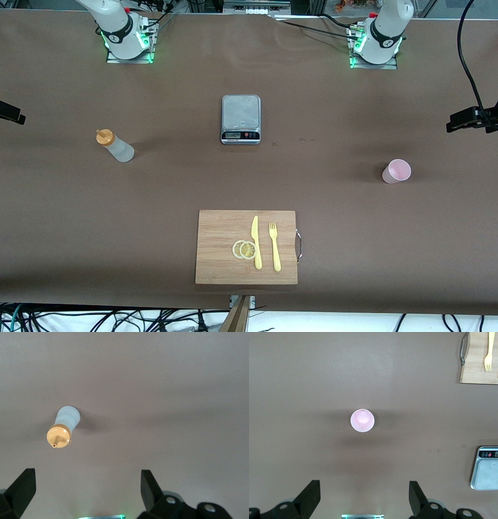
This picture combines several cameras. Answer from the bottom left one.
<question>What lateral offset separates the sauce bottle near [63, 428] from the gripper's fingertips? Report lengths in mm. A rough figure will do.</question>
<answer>74 millimetres to the left</answer>
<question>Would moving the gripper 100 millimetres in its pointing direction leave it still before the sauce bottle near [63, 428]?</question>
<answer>yes</answer>
